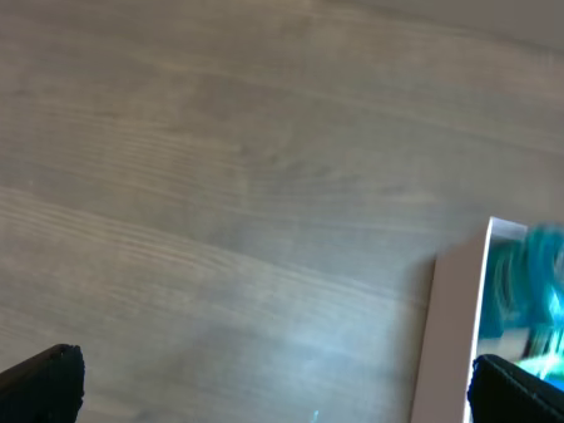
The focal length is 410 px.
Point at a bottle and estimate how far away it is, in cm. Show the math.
Position in the image: (544, 270)
Endpoints: (548, 225), (563, 326)
Apparent size = √((563 − 548)² + (326 − 225)²) = 102 px
True size ≈ 7.1 cm
Depth = focal length × true size / apparent size = 410 × 7.1 / 102 = 28.5 cm
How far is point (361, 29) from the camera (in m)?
0.515
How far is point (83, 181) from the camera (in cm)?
42.6
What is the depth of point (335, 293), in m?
0.401
